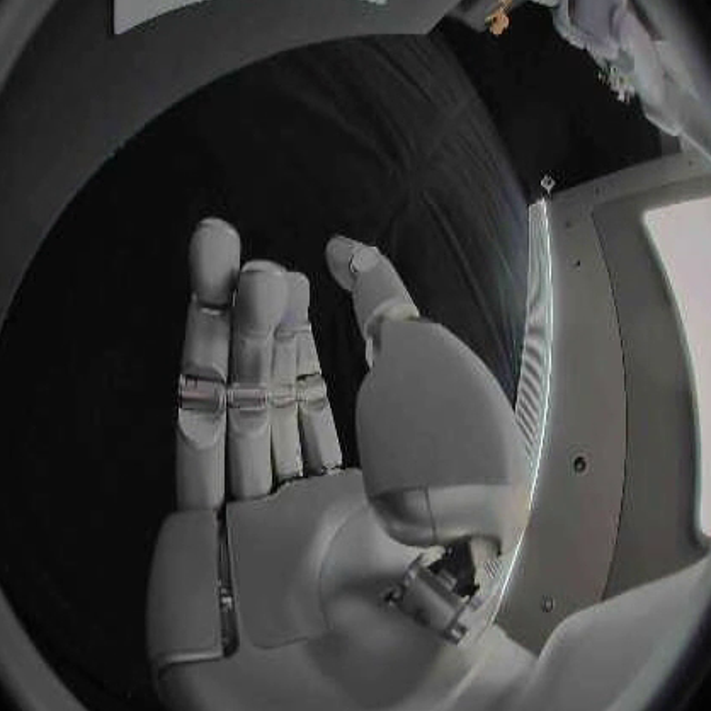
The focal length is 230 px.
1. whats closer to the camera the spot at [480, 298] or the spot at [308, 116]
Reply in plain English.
Measured from the camera, the closer of the spot at [480, 298] and the spot at [308, 116] is the spot at [308, 116].
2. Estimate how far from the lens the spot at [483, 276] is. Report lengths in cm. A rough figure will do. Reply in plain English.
The spot at [483, 276] sits 124 cm from the camera.
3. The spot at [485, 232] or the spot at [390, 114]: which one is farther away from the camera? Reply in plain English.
Comparing the spot at [390, 114] and the spot at [485, 232], the more distant object is the spot at [485, 232].
